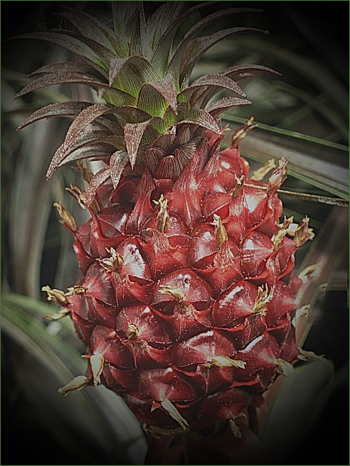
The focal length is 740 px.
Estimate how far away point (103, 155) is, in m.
0.33
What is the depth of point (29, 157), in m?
0.36
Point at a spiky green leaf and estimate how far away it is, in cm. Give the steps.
Position in the image: (195, 31)
Edge pixels: (166, 71), (252, 7)
Apparent size = √((252 - 166)² + (71 - 7)²) = 107 px
Real size ≈ 4.6 cm
Distance from the camera = focal length × real size / apparent size = 740 × 4.6 / 107 = 31.8 cm
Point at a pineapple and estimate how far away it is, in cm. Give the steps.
Position in the image: (171, 223)
Edge pixels: (126, 1), (210, 423)
Apparent size = √((210 - 126)² + (423 - 1)²) = 430 px
Real size ≈ 18.8 cm
Distance from the camera = focal length × real size / apparent size = 740 × 18.8 / 430 = 32.4 cm
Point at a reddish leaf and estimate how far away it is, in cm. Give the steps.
Position in the image: (56, 111)
Edge pixels: (18, 127), (89, 103)
Apparent size = √((89 - 18)² + (127 - 103)²) = 75 px
Real size ≈ 3.3 cm
Distance from the camera = focal length × real size / apparent size = 740 × 3.3 / 75 = 32.6 cm
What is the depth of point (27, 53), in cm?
36.1
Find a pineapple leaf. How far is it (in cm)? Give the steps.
Position in the image: (77, 80)
Edge pixels: (19, 91), (134, 97)
Apparent size = √((134 - 19)² + (97 - 91)²) = 115 px
Real size ≈ 4.9 cm
Distance from the camera = focal length × real size / apparent size = 740 × 4.9 / 115 = 31.5 cm
